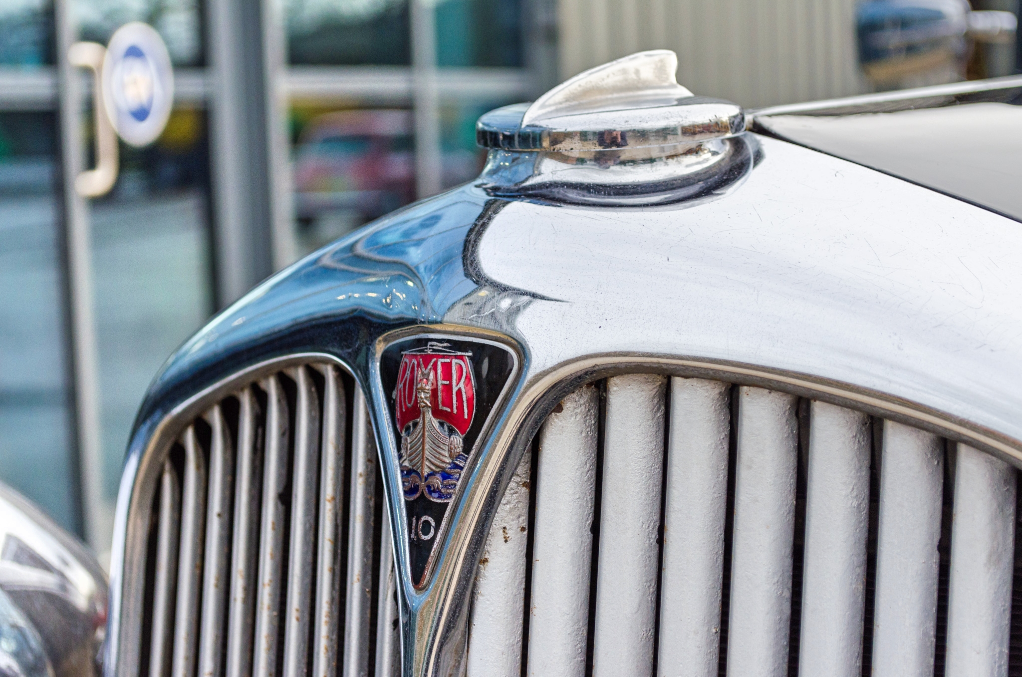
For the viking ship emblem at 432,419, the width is 0.024 m.
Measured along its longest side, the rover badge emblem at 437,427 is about 0.077 m.
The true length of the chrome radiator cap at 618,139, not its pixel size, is 0.089 m.
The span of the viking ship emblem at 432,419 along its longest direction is 0.048 m.
